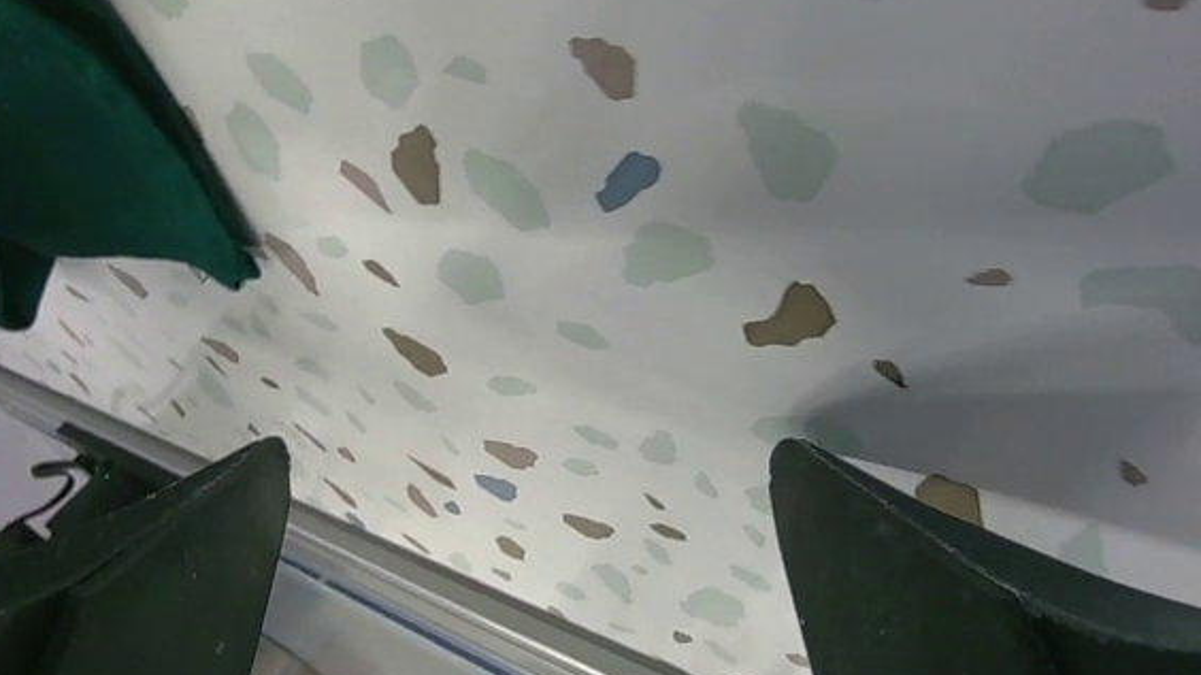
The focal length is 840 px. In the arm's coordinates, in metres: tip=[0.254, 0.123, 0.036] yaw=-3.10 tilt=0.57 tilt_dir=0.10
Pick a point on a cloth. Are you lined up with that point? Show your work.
Cloth: at (5, 109)
Where the gripper would land: (614, 345)
Gap right in the image ≈ -0.165 m
Gap up in the image ≈ 0.004 m
Image right, in the arm's axes = (cos(yaw), sin(yaw)) = (cos(-3.10), sin(-3.10)) = (-0.999, -0.042)
Image up, in the arm's axes = (-sin(yaw), cos(yaw)) = (0.042, -0.999)
Move = gap right × image right + gap up × image up = -0.165 × (-0.999, -0.042) + 0.004 × (0.042, -0.999) = (0.165, 0.003) m
Goal = tip + move = (0.254, 0.123) + (0.165, 0.003) = (0.419, 0.126) m
Length of the move = √(0.165² + 0.003²) = 0.165 m
Lined up (within 0.02 m)? 0.165 ≥ 0.02, so no
